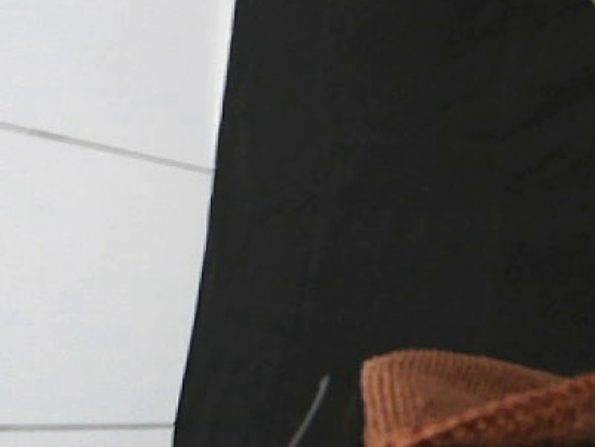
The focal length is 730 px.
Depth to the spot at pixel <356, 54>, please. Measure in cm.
91.7

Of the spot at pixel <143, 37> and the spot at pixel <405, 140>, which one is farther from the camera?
spot at pixel <143, 37>

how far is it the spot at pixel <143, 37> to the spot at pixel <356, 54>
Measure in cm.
37.5

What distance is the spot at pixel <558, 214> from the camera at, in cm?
62.0

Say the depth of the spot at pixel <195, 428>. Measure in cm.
113.2

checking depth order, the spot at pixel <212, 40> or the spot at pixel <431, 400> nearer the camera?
spot at pixel <431, 400>

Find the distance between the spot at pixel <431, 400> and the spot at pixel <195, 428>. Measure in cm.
108.2

